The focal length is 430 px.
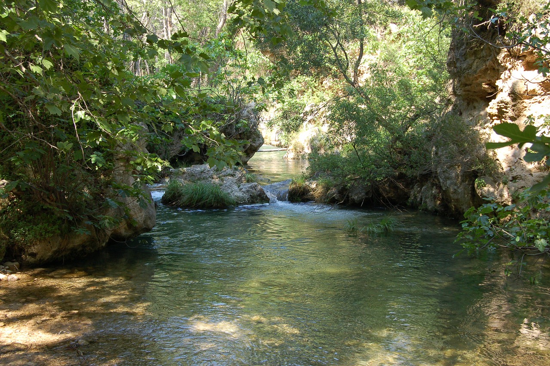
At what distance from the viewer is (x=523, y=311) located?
17.7 feet

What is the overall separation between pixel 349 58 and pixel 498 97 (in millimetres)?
7935

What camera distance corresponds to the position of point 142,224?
861cm

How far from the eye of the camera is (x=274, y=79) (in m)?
7.46

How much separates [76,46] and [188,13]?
28440 millimetres

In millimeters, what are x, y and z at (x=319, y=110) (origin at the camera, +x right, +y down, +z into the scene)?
(1501, -2436, 14602)

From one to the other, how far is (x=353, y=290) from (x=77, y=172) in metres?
4.75

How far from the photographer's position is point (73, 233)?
284 inches

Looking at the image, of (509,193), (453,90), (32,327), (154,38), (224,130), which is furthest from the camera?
(224,130)

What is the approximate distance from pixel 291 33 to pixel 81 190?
443 centimetres

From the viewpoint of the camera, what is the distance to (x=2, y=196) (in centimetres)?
583

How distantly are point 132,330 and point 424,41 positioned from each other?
45.5 ft

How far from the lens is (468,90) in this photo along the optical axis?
35.5 ft

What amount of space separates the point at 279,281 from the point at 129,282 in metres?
2.23

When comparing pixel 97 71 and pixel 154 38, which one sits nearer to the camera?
pixel 154 38

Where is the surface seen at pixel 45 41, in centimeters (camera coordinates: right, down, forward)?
(-180, -111, 339)

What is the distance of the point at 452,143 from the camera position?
33.9 feet

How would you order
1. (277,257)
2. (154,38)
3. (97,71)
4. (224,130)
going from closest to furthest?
(154,38) < (97,71) < (277,257) < (224,130)

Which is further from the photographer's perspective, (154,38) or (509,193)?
(509,193)

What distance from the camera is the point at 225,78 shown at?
9586 millimetres

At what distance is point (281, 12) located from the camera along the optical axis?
4559 mm

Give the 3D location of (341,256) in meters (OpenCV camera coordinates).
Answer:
(1.24, 1.37, 8.11)

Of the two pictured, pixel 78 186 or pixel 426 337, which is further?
pixel 78 186
